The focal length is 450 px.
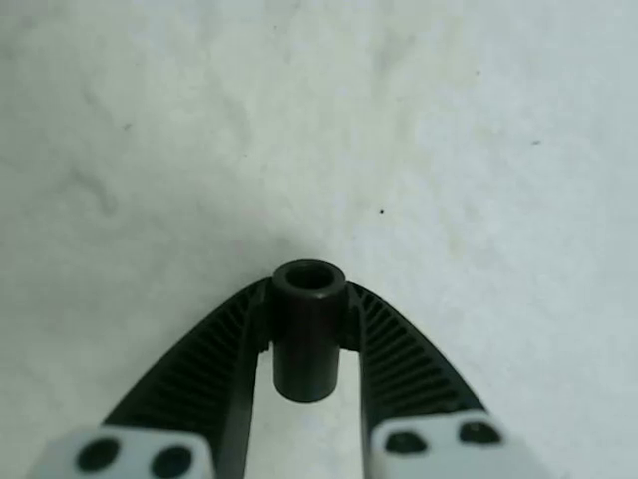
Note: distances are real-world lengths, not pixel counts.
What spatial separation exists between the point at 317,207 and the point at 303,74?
36 mm

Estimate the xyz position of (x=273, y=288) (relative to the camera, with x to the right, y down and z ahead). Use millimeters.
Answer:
(-14, 13, 116)

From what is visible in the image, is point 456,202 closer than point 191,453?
No

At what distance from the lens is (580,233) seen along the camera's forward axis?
0.140 metres

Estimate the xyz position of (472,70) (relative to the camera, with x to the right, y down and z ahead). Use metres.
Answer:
(0.041, -0.048, 0.128)

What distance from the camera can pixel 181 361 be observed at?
0.096m

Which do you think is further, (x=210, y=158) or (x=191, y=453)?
(x=210, y=158)

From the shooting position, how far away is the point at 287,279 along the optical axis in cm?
11.9

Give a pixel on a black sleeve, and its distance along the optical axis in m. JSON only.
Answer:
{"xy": [307, 344], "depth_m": 0.117}

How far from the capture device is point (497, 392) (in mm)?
146

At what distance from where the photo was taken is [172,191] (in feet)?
0.406

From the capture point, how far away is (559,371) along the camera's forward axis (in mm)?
147

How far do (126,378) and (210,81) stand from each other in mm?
87

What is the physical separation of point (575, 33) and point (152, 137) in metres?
0.124

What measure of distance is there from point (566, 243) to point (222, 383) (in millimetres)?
110

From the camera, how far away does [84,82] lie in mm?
117

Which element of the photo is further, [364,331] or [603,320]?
[603,320]

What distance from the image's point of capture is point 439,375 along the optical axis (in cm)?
9.3
